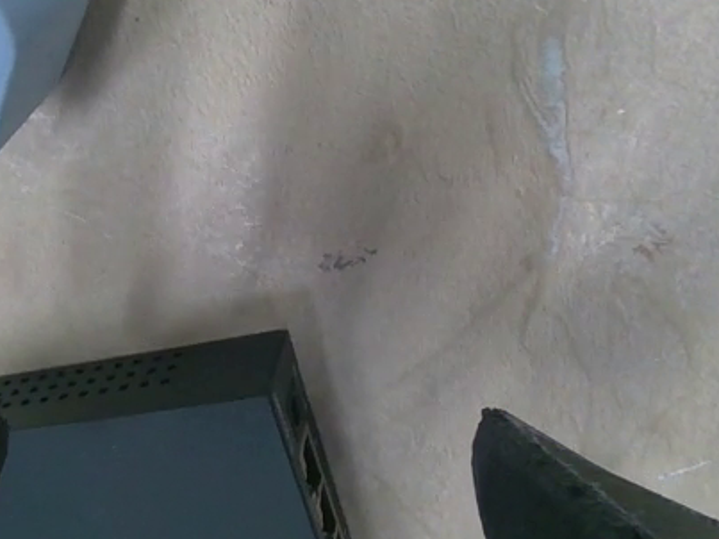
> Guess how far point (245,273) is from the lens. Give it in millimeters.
~164 millimeters
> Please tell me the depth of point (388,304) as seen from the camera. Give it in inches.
~6.5 inches
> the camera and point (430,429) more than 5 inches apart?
yes
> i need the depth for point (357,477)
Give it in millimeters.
~187 millimeters
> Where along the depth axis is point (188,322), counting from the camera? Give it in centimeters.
~17.0 centimeters
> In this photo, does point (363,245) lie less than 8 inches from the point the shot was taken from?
yes
